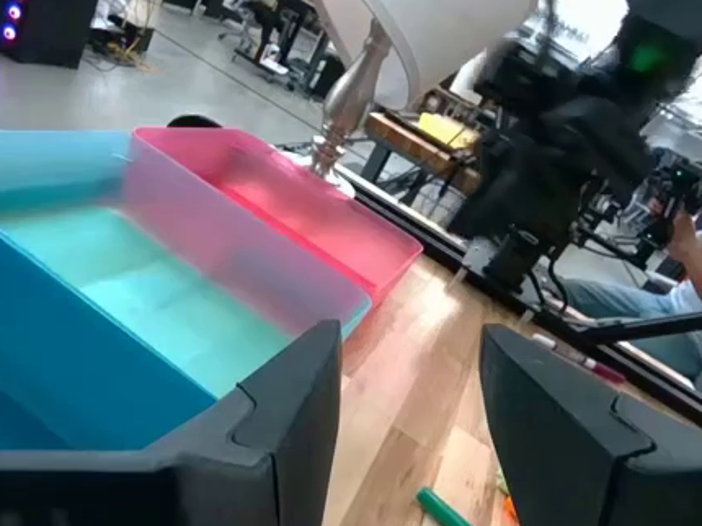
> How far must the arm move sideways so the gripper is aligned with the green marker located at column 454, row 523? Use centimetres.
right: 4cm
> Determine the axial distance between the fingertips and the green marker located at column 454, row 523. Use centimetres.
15cm
